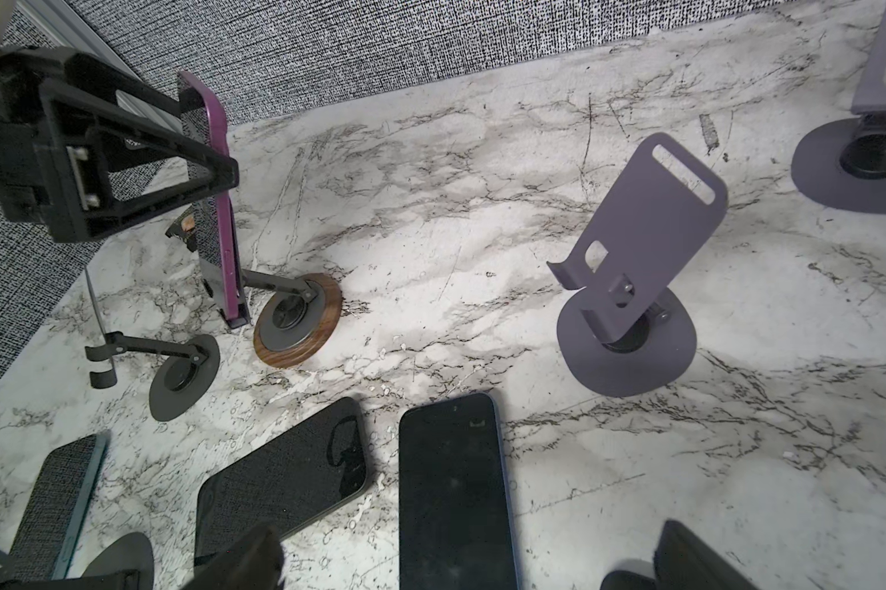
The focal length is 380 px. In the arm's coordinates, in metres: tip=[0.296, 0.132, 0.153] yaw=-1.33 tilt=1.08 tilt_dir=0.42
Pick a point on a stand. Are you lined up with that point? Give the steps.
Stand: pixel (625, 330)
Where the gripper would land, going straight down: (558, 577)
Gap right in the picture ≈ 0.055 m
Gap up in the picture ≈ 0.099 m
Picture right, in the arm's axes = (cos(yaw), sin(yaw)) = (cos(-1.33), sin(-1.33)) = (0.238, -0.971)
Picture up, in the arm's axes = (-sin(yaw), cos(yaw)) = (0.971, 0.238)
Move = gap right * picture right + gap up * picture up = 0.055 * (0.238, -0.971) + 0.099 * (0.971, 0.238) = (0.109, -0.030) m
Target = tip + move = (0.296, 0.132) + (0.109, -0.030) = (0.405, 0.102) m
Length of the move = sqrt(0.109^2 + (-0.030)^2) = 0.113 m
Lined up (within 0.02 m)? 0.113 >= 0.02, so no
